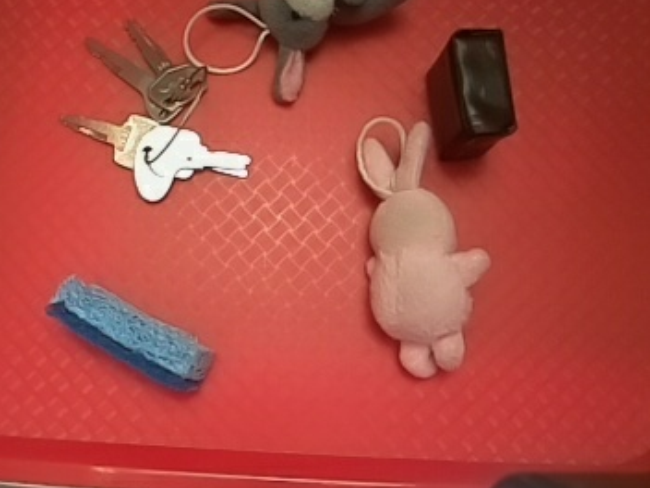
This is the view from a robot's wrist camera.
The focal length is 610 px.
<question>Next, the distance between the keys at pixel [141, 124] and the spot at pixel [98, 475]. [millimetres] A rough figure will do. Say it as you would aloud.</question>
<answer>one hundred sixty-three millimetres</answer>
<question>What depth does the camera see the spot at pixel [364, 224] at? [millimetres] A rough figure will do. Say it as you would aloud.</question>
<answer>two hundred ninety-three millimetres</answer>
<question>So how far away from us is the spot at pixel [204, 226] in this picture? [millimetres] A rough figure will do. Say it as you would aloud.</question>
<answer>two hundred eighty-three millimetres</answer>
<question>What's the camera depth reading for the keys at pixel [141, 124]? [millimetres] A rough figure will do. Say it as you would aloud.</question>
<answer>two hundred eighty-four millimetres</answer>
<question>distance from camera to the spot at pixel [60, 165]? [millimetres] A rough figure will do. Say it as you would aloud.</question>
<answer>two hundred eighty millimetres</answer>
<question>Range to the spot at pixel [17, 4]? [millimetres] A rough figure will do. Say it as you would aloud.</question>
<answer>two hundred ninety-five millimetres</answer>
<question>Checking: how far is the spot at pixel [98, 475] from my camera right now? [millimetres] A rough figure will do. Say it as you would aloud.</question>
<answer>two hundred forty-seven millimetres</answer>
